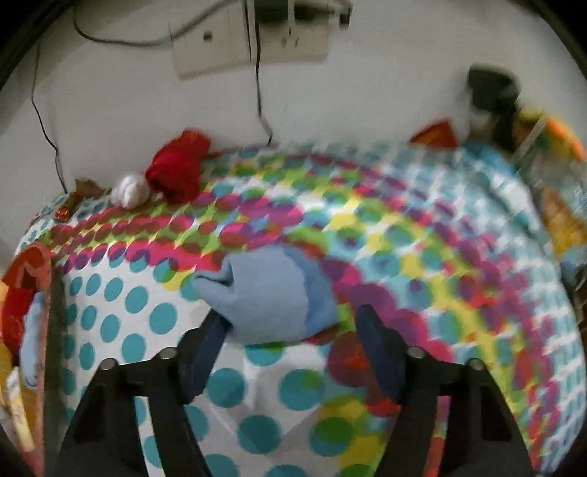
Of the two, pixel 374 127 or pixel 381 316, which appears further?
pixel 374 127

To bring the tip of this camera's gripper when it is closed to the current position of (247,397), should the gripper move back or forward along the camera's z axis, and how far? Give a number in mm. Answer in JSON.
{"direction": "back", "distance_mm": 22}

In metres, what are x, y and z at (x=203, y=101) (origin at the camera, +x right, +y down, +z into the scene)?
(-0.108, -0.179, 0.217)

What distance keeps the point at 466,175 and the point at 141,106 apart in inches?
17.12

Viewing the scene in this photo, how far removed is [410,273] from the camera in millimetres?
151

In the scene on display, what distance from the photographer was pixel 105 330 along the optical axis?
129 millimetres

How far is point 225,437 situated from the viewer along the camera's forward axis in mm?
91

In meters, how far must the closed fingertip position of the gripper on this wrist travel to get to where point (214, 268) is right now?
0.073

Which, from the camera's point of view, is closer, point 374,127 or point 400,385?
point 400,385

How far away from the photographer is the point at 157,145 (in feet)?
0.816

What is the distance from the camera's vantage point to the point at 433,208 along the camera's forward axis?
194 mm

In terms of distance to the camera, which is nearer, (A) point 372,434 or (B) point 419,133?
(A) point 372,434

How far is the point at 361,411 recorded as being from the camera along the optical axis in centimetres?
9.8

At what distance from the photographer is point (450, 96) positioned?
214 mm

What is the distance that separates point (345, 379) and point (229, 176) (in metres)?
0.225

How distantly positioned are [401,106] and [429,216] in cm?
17.3

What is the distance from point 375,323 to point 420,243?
0.110 m

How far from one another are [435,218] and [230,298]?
0.194m

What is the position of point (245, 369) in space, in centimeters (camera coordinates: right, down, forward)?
(-2.8, 7.1, 11.8)

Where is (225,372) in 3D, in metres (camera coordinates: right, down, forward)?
(-0.040, 0.074, 0.117)

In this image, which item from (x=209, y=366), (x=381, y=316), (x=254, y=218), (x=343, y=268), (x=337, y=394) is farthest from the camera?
(x=254, y=218)

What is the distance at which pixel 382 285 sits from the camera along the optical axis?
14.8 centimetres

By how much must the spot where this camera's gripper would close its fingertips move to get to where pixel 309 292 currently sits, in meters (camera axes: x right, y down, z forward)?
(0.007, -0.014, -0.015)

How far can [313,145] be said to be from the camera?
275 mm

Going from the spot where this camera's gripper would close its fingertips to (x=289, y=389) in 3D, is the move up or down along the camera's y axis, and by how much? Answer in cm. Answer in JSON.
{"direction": "down", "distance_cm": 4.3}

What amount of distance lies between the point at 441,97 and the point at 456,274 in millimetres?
265

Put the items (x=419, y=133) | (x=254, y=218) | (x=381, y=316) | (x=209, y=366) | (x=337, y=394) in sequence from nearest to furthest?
(x=209, y=366) → (x=337, y=394) → (x=381, y=316) → (x=254, y=218) → (x=419, y=133)
